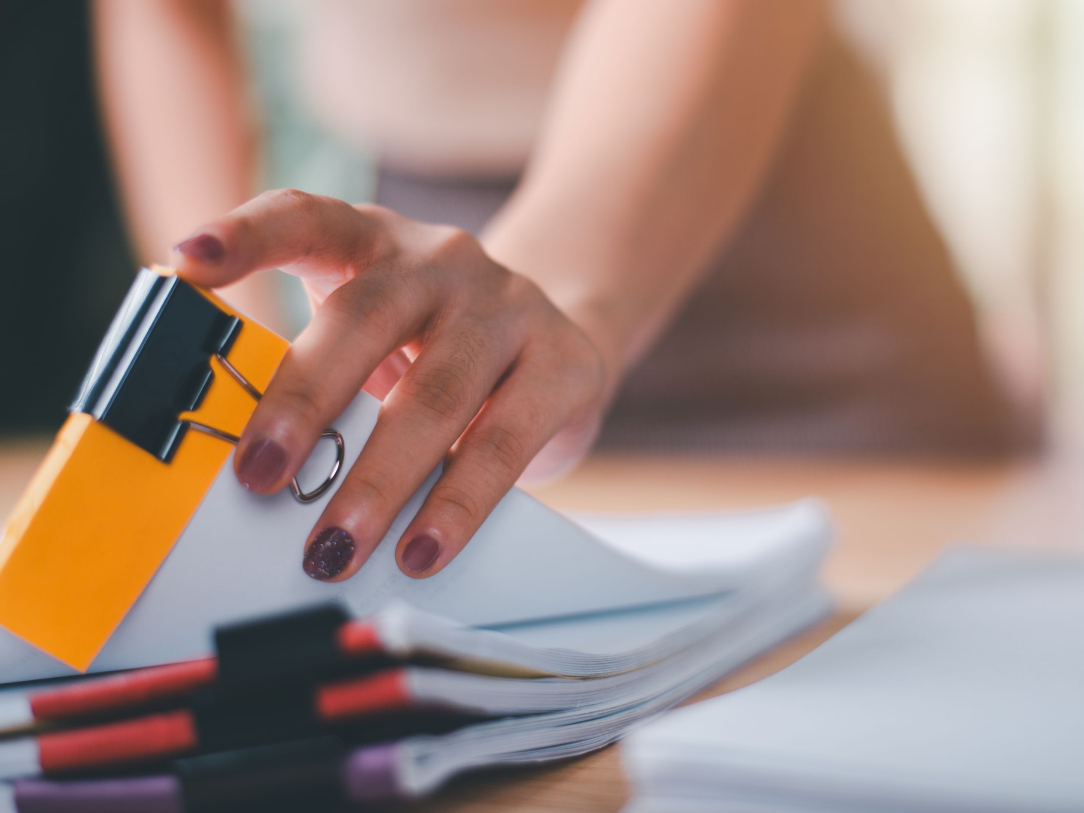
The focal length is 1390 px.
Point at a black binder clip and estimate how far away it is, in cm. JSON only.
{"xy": [169, 369], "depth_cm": 38.1}
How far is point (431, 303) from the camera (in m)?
0.48
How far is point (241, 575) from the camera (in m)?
0.39
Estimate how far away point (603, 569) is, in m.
0.45
